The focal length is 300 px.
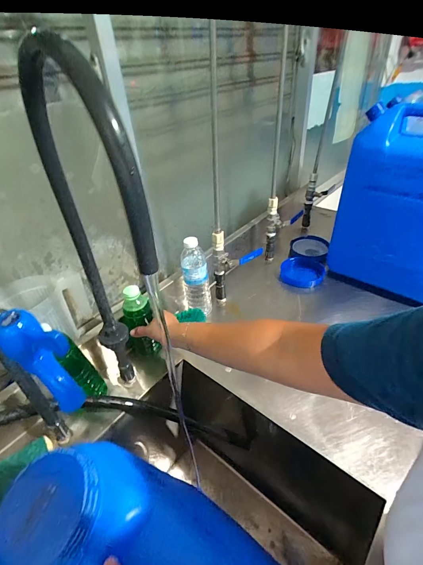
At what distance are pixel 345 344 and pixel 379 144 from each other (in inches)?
21.13

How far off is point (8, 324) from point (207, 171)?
99.4 cm

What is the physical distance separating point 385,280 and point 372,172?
0.27 meters

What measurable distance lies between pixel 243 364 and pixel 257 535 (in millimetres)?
528

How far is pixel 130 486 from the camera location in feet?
1.24

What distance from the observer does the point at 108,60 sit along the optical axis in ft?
1.82

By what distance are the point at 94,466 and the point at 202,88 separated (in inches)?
36.72

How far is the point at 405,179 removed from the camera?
2.101 feet

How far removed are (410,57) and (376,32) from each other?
19.11 inches

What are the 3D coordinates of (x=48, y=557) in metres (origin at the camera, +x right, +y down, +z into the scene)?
(-0.170, 0.287, 0.316)

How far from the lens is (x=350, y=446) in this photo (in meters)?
0.51

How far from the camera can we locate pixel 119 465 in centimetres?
40.2

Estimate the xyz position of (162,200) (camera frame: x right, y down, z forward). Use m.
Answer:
(-0.194, -0.324, 1.197)

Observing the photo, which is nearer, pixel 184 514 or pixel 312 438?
pixel 184 514

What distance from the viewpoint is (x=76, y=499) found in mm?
343

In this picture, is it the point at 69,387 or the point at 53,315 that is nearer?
the point at 69,387

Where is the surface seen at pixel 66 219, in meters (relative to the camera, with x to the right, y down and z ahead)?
(-0.195, -0.085, 0.409)

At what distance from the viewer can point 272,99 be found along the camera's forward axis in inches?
47.36

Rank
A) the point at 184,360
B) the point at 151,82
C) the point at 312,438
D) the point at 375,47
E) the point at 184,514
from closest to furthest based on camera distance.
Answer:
the point at 184,514
the point at 312,438
the point at 184,360
the point at 151,82
the point at 375,47

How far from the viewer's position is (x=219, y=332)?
0.50 m

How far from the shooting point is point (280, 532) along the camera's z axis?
0.69 metres

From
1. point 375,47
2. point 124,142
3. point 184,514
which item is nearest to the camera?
point 124,142

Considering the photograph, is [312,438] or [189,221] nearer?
[312,438]
